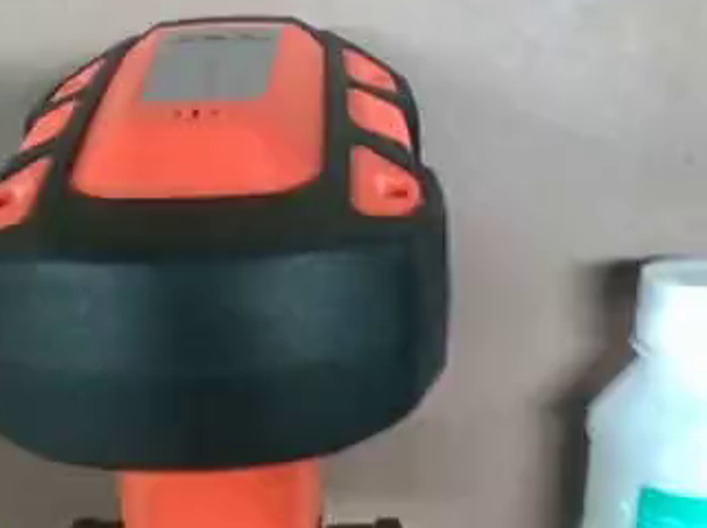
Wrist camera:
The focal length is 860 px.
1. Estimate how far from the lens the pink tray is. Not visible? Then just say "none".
none
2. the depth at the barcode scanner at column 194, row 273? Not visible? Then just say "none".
8.0 cm
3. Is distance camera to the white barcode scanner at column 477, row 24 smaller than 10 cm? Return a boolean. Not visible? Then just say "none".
none
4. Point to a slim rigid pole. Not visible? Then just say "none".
none
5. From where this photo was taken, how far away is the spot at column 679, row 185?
21.7 cm
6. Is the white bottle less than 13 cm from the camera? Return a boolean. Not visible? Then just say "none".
false
